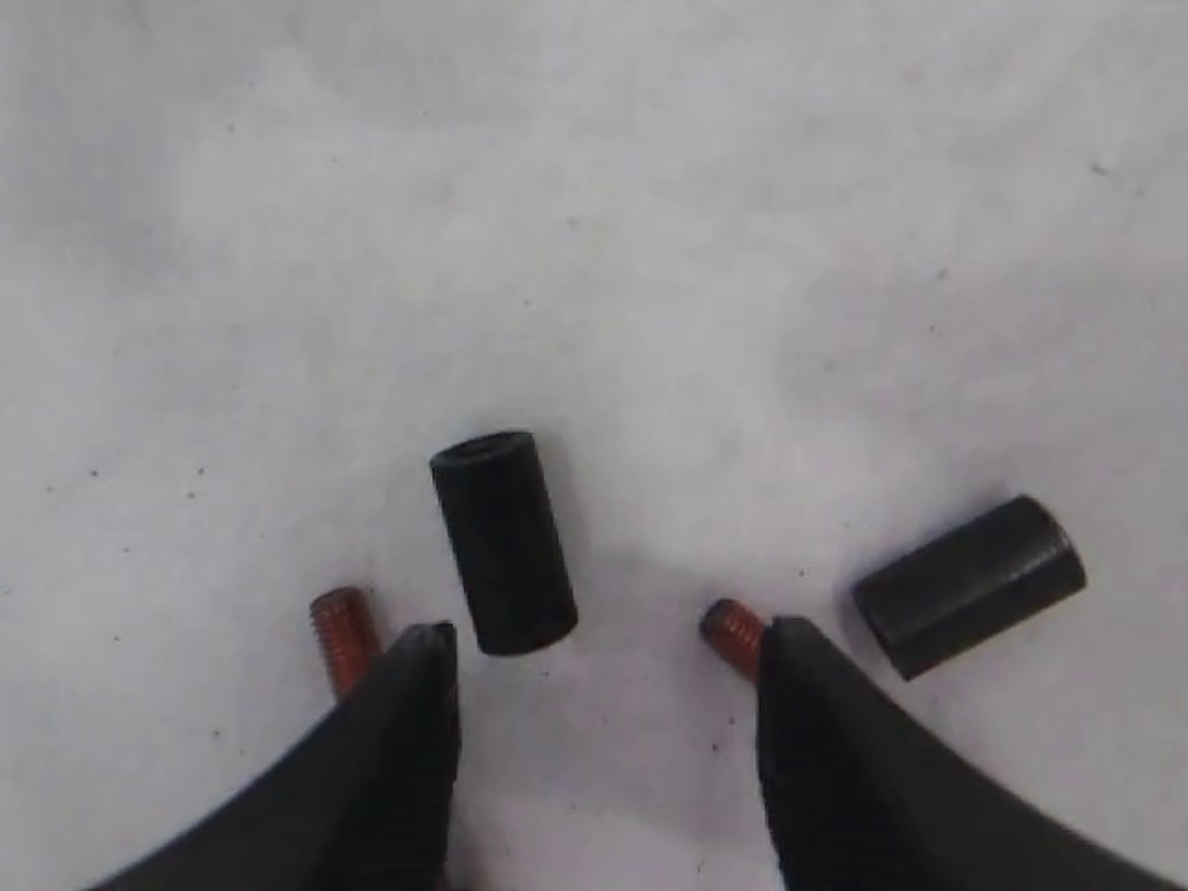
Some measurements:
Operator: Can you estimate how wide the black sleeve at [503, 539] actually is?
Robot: 17 mm
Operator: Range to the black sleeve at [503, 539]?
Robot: 148 mm
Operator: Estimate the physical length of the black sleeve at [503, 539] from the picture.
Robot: 38 mm
